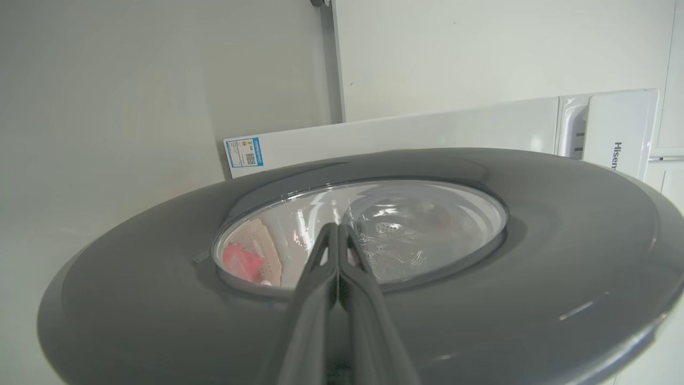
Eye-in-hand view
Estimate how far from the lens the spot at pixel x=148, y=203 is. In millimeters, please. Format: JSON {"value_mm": 468}
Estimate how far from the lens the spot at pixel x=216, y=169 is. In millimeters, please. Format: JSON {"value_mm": 599}
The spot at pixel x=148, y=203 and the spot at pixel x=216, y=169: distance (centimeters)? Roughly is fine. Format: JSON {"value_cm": 17}
